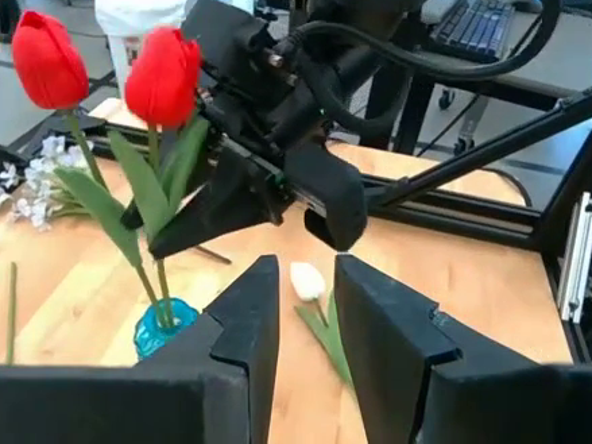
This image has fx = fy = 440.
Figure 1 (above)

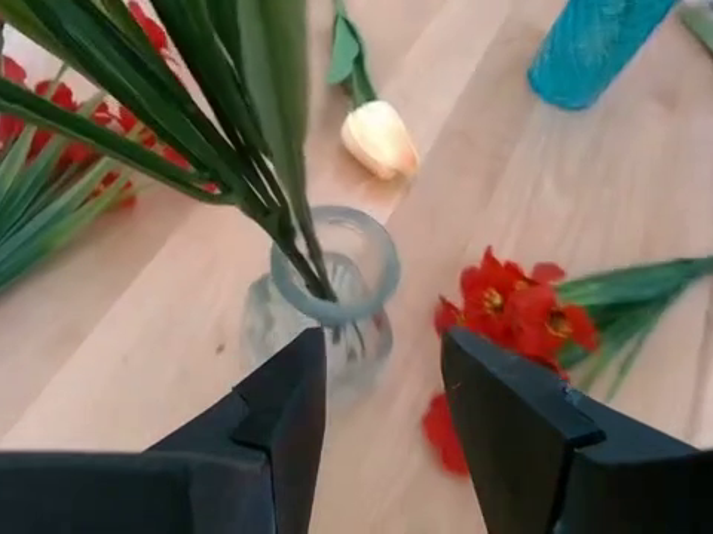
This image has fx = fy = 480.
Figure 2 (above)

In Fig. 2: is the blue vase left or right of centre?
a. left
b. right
b.
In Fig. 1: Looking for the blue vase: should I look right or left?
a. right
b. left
b.
